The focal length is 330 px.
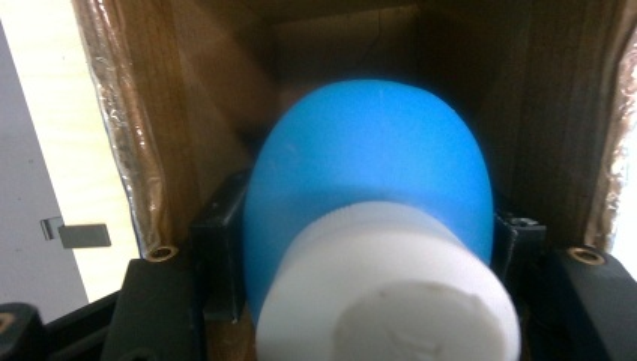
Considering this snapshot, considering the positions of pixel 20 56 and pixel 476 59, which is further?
pixel 20 56

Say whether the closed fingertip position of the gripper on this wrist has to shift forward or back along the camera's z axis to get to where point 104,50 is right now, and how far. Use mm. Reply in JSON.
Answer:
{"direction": "back", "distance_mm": 49}

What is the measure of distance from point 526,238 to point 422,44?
0.16 meters

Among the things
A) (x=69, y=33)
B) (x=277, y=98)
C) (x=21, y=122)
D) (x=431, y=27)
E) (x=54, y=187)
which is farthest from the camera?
(x=21, y=122)

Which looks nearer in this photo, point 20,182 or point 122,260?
point 122,260

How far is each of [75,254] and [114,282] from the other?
42 mm

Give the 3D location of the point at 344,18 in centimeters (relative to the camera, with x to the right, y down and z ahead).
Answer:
(1.7, -10.4, 20.9)

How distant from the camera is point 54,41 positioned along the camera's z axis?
0.24m

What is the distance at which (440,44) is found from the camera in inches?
6.72

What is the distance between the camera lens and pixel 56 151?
10.41 inches

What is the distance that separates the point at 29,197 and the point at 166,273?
1249 mm

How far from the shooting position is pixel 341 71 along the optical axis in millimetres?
218

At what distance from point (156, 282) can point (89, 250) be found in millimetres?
284

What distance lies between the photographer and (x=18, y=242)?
1.03 meters

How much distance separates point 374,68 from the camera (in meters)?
0.21

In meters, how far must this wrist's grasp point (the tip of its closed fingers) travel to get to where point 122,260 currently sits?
0.26

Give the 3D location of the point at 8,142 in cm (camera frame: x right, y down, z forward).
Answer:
(-89.7, -11.2, 93.6)

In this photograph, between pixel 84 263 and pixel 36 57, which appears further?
pixel 84 263

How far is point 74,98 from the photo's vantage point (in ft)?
0.82

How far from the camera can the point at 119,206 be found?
273mm

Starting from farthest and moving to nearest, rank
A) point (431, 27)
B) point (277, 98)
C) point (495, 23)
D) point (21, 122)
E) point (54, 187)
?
point (21, 122), point (54, 187), point (277, 98), point (431, 27), point (495, 23)

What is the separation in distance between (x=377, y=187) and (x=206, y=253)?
4.1cm

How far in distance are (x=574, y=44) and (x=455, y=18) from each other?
84mm

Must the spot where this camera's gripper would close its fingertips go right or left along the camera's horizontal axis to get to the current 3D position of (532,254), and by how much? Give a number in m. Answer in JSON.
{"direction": "right", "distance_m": 0.040}

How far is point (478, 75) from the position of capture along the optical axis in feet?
0.42

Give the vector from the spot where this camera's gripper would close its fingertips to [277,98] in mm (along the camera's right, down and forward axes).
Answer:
(-37, -61, 100)

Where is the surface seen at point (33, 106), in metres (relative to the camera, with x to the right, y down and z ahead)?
(-0.226, -0.059, 0.256)
